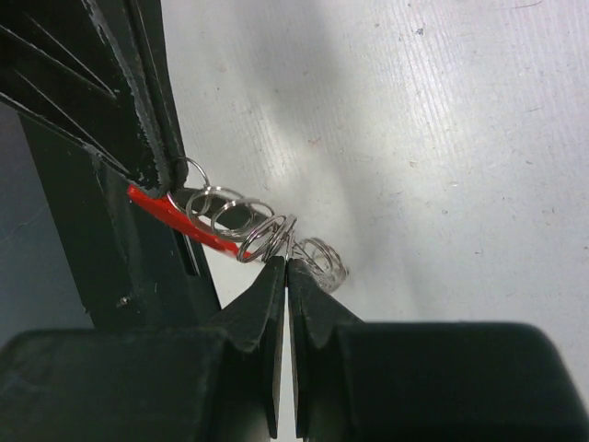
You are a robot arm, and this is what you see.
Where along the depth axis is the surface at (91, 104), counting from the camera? It's roughly 0.122 m from the lens.
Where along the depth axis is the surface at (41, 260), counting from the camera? It's roughly 0.386 m from the lens.
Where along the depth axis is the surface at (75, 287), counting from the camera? It's roughly 0.378 m from the lens.
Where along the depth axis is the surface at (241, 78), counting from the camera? It's roughly 0.297 m from the lens.
